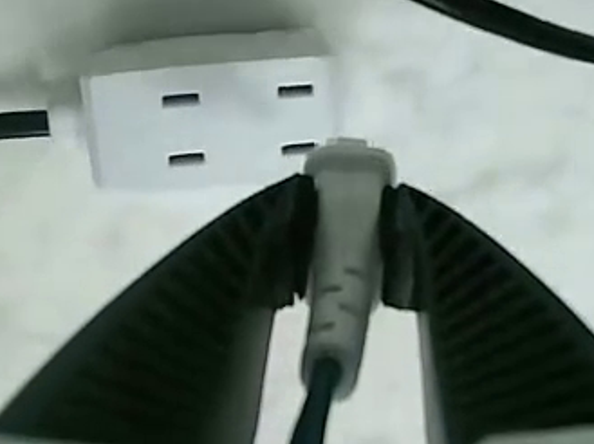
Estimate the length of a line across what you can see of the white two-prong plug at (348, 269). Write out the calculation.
True size: about 1.1 cm
Edge pixels: (311, 269), (381, 270)
Size in the image = sqrt((381 - 311)^2 + (270 - 269)^2) = 70 px
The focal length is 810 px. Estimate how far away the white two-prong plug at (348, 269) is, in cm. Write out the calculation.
Depth = focal length * true size / size in the image = 810 * 1.1 / 70 = 12.7 cm
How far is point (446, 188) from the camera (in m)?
0.194
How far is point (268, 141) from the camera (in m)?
0.161
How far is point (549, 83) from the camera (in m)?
0.194
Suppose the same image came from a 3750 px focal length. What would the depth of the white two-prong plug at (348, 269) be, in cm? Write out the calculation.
Depth = focal length * true size / size in the image = 3750 * 1.1 / 70 = 58.9 cm
